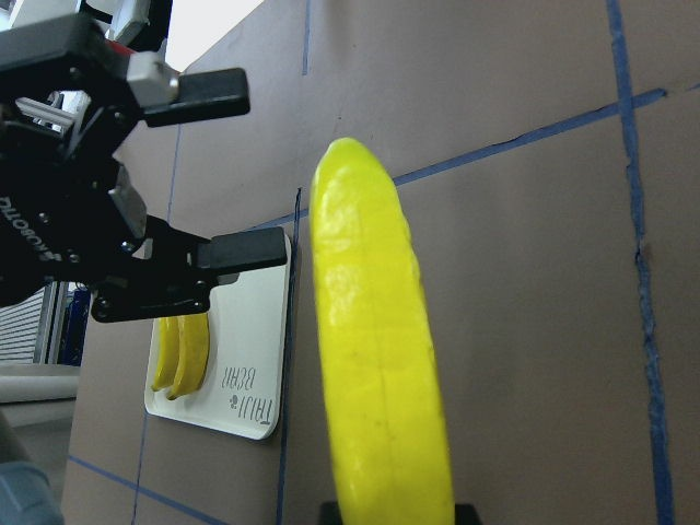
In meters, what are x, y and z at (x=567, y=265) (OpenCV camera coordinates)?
(0.166, 0.003, 0.390)

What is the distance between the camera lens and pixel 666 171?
0.350m

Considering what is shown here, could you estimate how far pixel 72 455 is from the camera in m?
1.115

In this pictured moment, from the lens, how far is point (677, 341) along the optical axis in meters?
0.328

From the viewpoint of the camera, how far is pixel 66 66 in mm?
193

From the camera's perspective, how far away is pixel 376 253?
0.127 meters

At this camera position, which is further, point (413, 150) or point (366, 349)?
point (413, 150)

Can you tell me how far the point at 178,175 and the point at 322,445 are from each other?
0.630 meters

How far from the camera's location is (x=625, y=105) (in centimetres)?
37.9

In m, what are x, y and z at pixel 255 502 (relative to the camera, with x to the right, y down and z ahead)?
(-0.117, 0.295, 0.617)

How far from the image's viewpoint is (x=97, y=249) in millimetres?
255

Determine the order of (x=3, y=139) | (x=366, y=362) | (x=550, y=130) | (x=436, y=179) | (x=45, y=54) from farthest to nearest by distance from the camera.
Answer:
(x=436, y=179), (x=550, y=130), (x=3, y=139), (x=45, y=54), (x=366, y=362)

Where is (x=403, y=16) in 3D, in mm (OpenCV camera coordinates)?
(59, -280, 579)

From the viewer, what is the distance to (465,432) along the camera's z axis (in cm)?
42.8

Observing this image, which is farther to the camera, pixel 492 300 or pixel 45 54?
pixel 492 300

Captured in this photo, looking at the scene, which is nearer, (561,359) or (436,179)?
(561,359)

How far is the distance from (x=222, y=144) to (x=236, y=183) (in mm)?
103

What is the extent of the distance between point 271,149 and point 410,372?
0.661 metres

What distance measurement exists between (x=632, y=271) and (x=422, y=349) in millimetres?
297

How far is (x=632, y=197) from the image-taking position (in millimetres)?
364

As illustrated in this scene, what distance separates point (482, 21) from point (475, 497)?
0.435 meters

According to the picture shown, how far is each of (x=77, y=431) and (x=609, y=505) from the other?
1126 mm

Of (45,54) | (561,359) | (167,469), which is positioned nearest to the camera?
(45,54)
